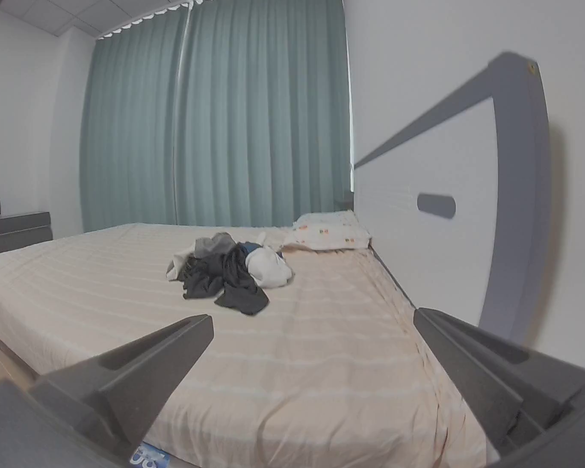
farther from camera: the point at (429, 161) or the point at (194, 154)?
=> the point at (194, 154)
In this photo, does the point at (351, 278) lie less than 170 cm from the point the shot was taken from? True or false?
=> true
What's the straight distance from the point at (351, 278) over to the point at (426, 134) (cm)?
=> about 51.1 cm
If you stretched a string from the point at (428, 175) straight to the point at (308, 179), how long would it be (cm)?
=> about 158.3 cm
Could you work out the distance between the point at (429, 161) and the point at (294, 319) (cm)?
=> about 45.7 cm
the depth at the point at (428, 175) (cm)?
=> about 38.4 cm
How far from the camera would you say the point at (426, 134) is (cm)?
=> about 37.5 cm
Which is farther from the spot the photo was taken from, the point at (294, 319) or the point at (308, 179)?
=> the point at (308, 179)
